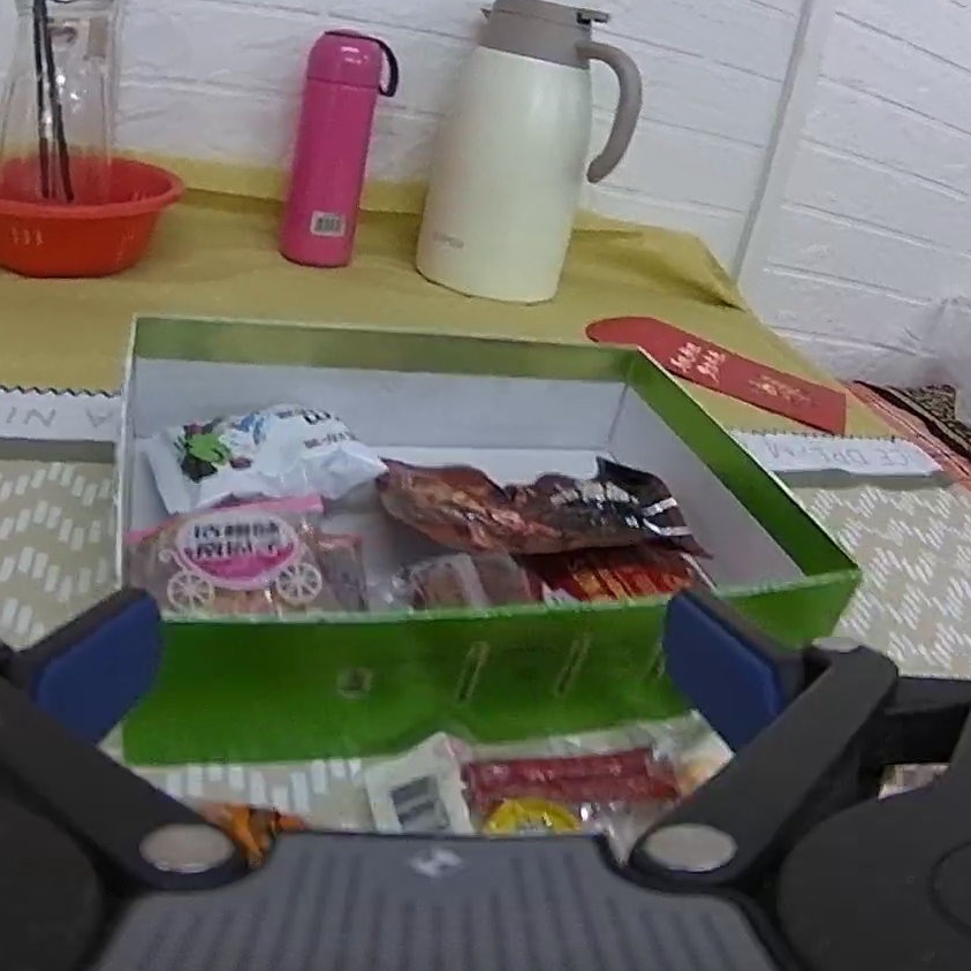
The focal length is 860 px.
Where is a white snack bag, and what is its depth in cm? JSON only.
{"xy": [272, 452], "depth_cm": 37.6}
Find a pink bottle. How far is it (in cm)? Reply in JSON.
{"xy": [342, 93], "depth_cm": 67.1}
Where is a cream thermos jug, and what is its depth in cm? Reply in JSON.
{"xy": [508, 172], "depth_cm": 69.4}
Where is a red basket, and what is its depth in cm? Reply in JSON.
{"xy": [99, 234], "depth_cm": 57.7}
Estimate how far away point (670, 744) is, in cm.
29.1
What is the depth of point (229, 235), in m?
0.728
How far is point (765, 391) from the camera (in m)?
0.658
